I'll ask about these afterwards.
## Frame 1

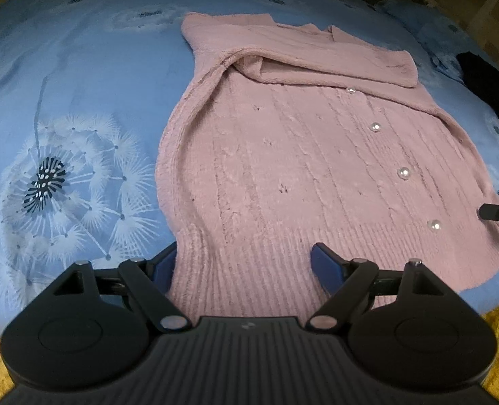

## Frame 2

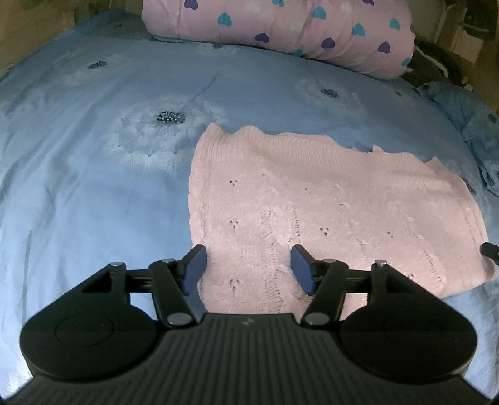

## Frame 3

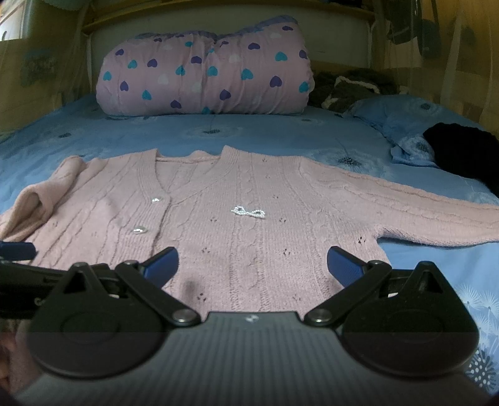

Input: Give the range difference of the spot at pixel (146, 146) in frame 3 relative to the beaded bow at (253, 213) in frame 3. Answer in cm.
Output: Compared with the beaded bow at (253, 213) in frame 3, the spot at pixel (146, 146) in frame 3 is farther from the lens by 27.7 centimetres.
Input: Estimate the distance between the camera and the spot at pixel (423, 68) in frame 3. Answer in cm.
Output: The camera's distance to the spot at pixel (423, 68) in frame 3 comes out to 70.4 centimetres.
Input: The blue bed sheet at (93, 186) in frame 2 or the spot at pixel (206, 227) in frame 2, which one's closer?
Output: In the comparison between the spot at pixel (206, 227) in frame 2 and the blue bed sheet at (93, 186) in frame 2, the closer to the camera is the spot at pixel (206, 227) in frame 2.
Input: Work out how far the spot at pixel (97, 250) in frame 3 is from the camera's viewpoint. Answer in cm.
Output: Judging by eye, the spot at pixel (97, 250) in frame 3 is 19.7 centimetres from the camera.
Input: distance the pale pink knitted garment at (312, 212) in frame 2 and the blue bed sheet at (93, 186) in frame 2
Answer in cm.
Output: The segment joining the pale pink knitted garment at (312, 212) in frame 2 and the blue bed sheet at (93, 186) in frame 2 has a length of 23.7 centimetres.
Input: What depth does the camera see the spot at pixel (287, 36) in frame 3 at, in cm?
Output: The range from the camera to the spot at pixel (287, 36) in frame 3 is 72.3 centimetres.
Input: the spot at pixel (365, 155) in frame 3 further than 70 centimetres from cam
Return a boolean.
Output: false
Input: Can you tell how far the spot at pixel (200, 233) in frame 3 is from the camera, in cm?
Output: The spot at pixel (200, 233) in frame 3 sits 23.4 centimetres from the camera.
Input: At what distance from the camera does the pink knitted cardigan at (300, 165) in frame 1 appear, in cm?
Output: From where the picture was taken, the pink knitted cardigan at (300, 165) in frame 1 is about 20.7 centimetres away.
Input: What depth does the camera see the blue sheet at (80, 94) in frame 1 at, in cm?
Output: Seen from the camera, the blue sheet at (80, 94) in frame 1 lies at a depth of 23.4 centimetres.
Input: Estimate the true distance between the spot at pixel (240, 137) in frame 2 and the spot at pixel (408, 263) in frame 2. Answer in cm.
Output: A straight line from the spot at pixel (240, 137) in frame 2 to the spot at pixel (408, 263) in frame 2 would be 23.0 centimetres long.
